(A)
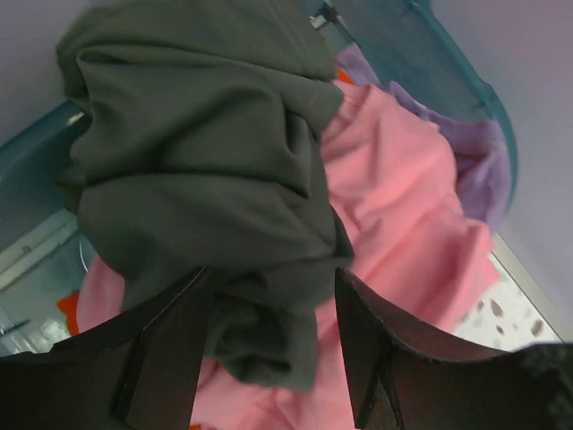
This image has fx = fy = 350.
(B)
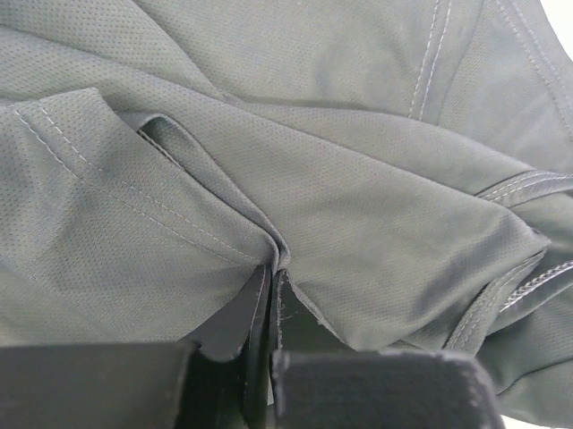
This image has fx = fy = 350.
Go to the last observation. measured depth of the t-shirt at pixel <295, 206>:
13.5 cm
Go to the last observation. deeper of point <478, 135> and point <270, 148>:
Point <478, 135>
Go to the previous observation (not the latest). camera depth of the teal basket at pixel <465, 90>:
28.2 cm
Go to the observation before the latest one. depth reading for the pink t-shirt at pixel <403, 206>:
23.4 cm
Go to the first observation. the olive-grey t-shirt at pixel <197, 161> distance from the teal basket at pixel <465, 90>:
23.6 cm
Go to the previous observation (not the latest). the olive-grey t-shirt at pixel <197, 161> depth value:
15.8 cm
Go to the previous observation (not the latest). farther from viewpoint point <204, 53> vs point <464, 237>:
Point <464, 237>
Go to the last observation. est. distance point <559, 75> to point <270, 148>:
15.7 cm
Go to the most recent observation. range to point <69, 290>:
11.9 cm
